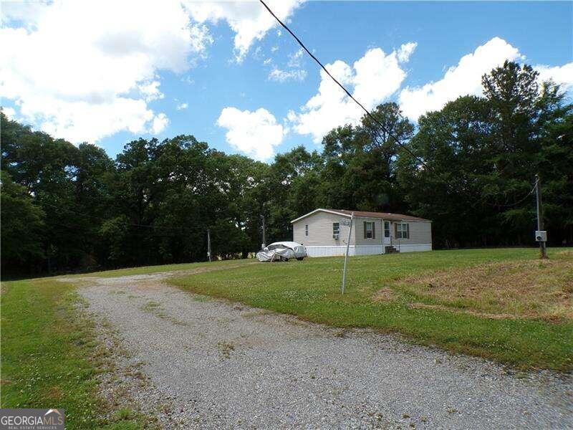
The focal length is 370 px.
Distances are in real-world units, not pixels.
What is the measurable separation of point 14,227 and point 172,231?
14600 mm

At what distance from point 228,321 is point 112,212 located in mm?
38997

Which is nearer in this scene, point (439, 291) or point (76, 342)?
point (76, 342)

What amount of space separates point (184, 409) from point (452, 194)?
126ft

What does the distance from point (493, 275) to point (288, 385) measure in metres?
9.69

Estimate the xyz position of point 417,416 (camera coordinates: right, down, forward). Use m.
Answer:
(1.17, 1.79, 3.29)

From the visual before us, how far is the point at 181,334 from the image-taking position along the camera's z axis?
6305 mm

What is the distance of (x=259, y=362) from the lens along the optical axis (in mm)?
4762

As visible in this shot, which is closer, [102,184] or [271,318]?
[271,318]

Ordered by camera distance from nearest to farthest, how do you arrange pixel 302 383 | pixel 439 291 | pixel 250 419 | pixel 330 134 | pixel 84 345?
pixel 250 419 → pixel 302 383 → pixel 84 345 → pixel 439 291 → pixel 330 134

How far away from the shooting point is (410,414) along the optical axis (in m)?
3.32

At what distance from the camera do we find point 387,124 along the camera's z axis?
4600 centimetres

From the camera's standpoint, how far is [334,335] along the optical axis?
604cm

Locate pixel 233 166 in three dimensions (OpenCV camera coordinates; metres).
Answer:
(-7.43, -6.83, 52.06)

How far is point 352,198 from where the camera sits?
43750 mm

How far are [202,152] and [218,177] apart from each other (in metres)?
3.78

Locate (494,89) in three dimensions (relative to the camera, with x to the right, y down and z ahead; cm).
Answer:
(2049, -1238, 3631)

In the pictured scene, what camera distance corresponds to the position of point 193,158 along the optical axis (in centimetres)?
4444

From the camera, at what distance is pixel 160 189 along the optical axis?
42.5 meters

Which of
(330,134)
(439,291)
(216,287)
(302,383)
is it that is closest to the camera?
(302,383)

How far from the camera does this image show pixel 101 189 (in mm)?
42438

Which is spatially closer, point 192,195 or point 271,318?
point 271,318

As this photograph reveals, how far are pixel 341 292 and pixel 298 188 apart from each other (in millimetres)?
35098
